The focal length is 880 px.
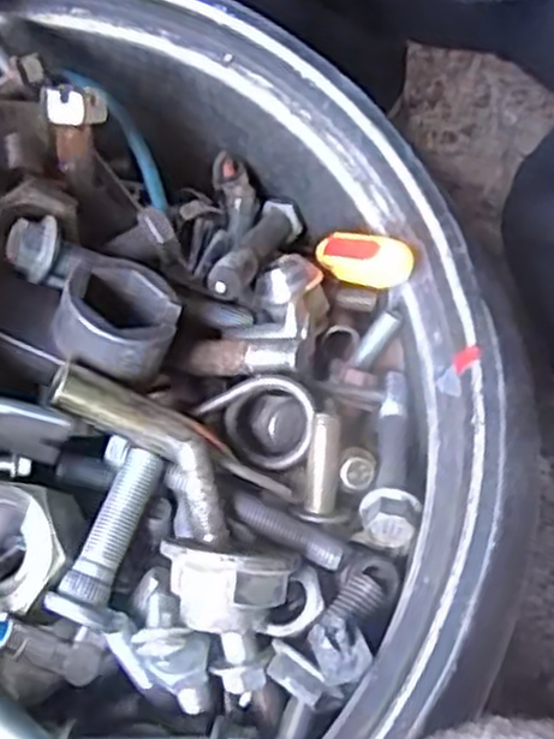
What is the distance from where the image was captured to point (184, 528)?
270 mm

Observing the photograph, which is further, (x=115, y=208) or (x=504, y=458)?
(x=115, y=208)

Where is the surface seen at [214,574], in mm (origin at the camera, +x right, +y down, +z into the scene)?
(-17, 55, 232)

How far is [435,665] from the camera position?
0.219 metres

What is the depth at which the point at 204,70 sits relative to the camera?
346 mm

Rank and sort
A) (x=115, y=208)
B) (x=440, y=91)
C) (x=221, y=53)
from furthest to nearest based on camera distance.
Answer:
(x=440, y=91), (x=221, y=53), (x=115, y=208)

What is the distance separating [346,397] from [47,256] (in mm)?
103

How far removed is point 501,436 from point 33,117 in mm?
183

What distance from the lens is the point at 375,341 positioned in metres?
0.298

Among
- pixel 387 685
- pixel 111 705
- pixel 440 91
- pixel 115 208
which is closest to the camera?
pixel 387 685

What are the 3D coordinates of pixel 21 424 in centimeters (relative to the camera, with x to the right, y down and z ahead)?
(-6.9, 1.5, 23.9)

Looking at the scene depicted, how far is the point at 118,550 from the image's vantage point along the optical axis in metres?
0.249

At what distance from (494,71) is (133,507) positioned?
470 mm

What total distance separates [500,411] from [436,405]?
22 millimetres

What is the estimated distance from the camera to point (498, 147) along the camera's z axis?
23.03 inches

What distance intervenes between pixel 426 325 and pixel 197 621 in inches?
4.64

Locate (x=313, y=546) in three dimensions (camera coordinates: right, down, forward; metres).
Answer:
(0.010, 0.051, 0.251)

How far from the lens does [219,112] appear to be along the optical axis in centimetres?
35.5

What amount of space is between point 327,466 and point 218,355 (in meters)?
0.052

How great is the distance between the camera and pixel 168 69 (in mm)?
356

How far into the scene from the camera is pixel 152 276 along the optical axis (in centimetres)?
26.6

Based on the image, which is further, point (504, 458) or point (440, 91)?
point (440, 91)

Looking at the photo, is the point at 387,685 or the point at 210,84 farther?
the point at 210,84
